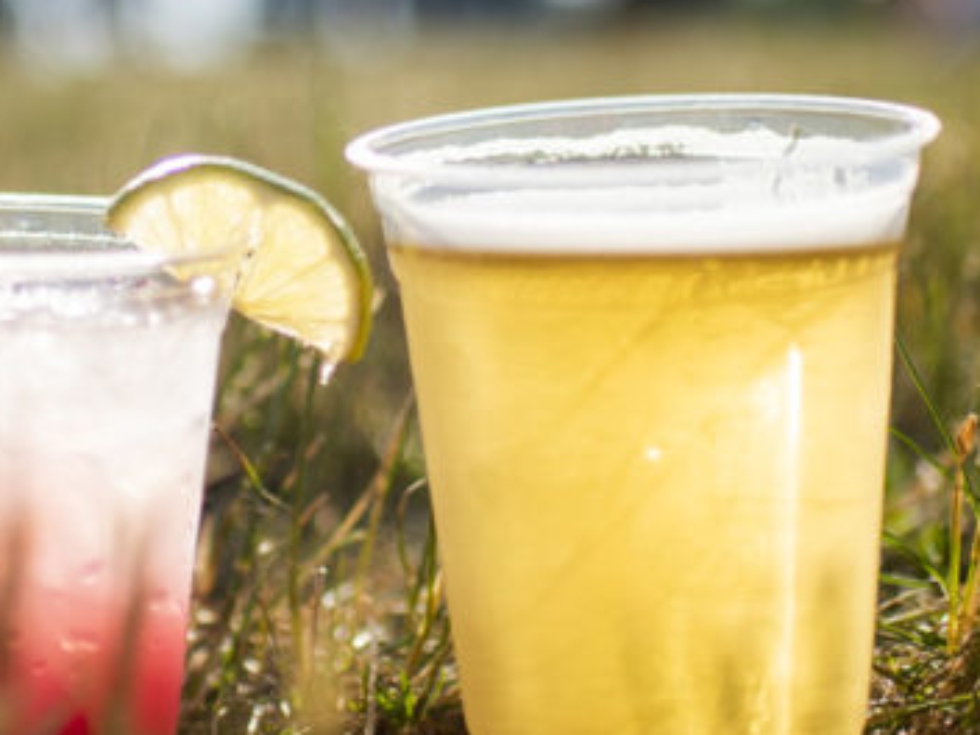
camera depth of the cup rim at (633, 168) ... 33.5 cm.
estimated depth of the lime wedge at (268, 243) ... 35.8 cm.
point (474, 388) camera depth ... 34.8 cm.
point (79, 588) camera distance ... 34.4 cm.
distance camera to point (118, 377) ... 34.2 cm.
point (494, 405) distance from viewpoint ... 34.6 cm.
